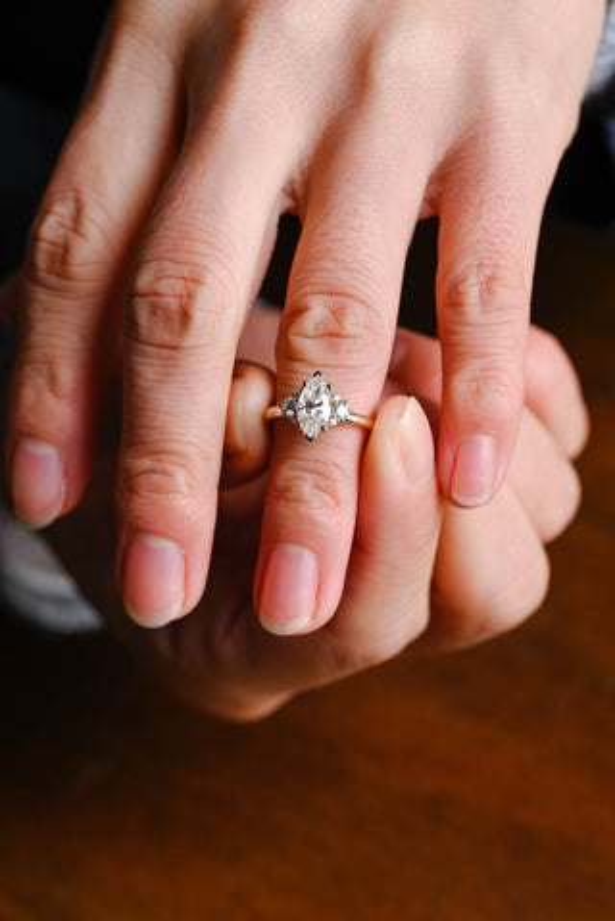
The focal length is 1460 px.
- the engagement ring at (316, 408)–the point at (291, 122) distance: 6 cm.
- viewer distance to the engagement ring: 25 cm.
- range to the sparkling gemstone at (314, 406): 25 cm.
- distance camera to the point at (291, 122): 27 cm.
